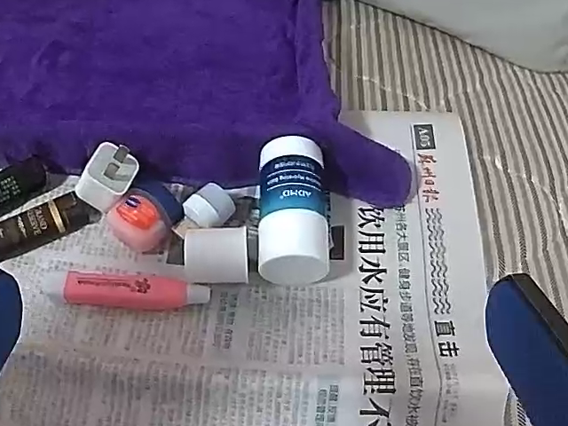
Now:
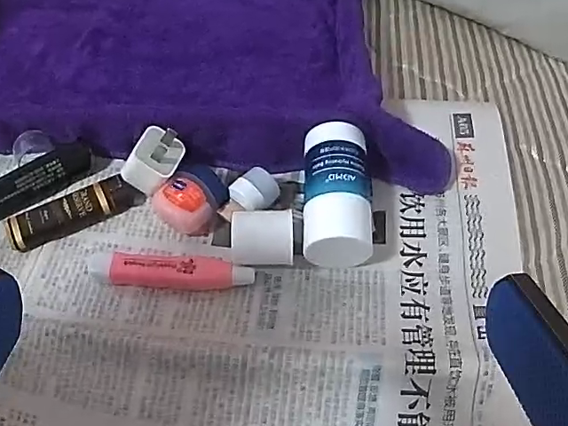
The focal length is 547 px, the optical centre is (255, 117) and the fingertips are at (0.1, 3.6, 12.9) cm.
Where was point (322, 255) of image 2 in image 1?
[278, 272]
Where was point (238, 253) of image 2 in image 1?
[192, 271]
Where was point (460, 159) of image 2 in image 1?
[420, 171]
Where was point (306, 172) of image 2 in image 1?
[261, 187]
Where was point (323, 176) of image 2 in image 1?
[278, 192]
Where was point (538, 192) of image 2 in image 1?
[502, 203]
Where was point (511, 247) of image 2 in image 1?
[474, 261]
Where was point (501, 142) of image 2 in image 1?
[464, 153]
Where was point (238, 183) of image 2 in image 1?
[192, 200]
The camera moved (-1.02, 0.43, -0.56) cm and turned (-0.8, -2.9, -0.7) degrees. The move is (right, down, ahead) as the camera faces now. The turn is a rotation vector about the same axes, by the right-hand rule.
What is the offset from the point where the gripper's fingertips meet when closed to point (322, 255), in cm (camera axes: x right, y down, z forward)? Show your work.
Same point in image 1: (278, 272)
Lens distortion: too large to triangulate
Estimated depth ≈ 27.2 cm
Right of the camera ≈ 3.4 cm
Down from the camera ≈ 7.1 cm
From the fingertips = (right, down, depth) − fingertips = (3.4, 7.1, 27.2) − (0.1, 3.6, 12.9) = (3.3, 3.5, 14.3) cm
Between the fingers? no
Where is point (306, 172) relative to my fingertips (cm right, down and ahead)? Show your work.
Same point in image 1: (261, 187)
Lens distortion: small
Without the rotation = (261, 187) rotated by (0.8, 2.9, 0.7) degrees = (288, 180)
Parallax in x = 288 − 306 = -18 px
Pixels from centre = 288 − 255 = 33 px
Depth = (focal length × move right − pixels from centre × move ahead) / parallax = (547 × (-1.02) − 33 × (-0.56)) / (-18) = (-557.94 − (-18.48)) / (-18) = -539.46 / (-18) = 30.0 cm
Right of the camera = (x − centre x) × depth / focal length = (306 − 255) × 30.0 / 547 = 2.8 cm
Down from the camera = (y − centre y) × depth / focal length = (172 − 117) × 30.0 / 547 = 3.0 cm
From the fingertips = (right, down, depth) − fingertips = (2.8, 3.0, 30.0) − (0.1, 3.6, 12.9) = (2.7, -0.6, 17.1) cm
Between the fingers? no
